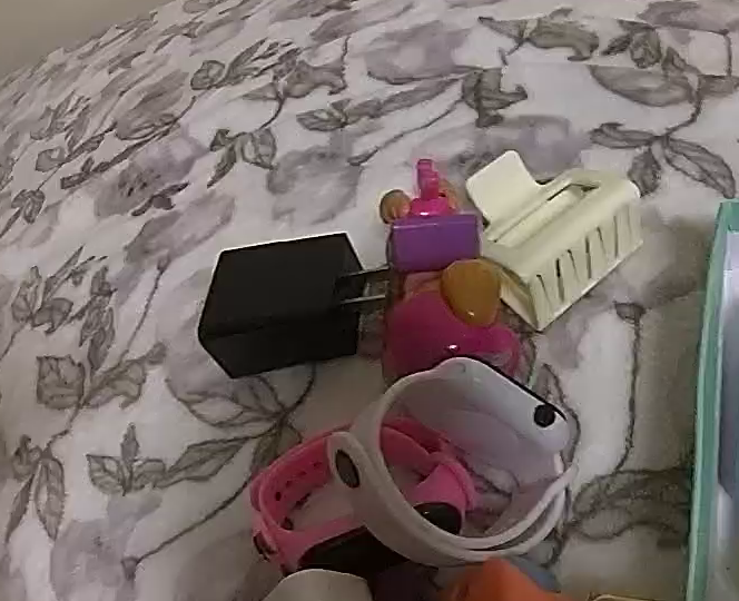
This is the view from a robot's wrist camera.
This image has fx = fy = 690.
the point at x=101, y=208 observed depth (centimetres) ... 37.3
camera range to the point at x=0, y=385 (centimetres) ... 32.6
the point at x=59, y=554 distance from lens (centimetres) ... 23.9
the point at x=257, y=354 depth value (centimetres) ... 23.8
the point at x=257, y=354 distance from the point at x=721, y=2 (centimetres) ... 29.2
depth of the point at x=721, y=2 (centimetres) ... 31.0
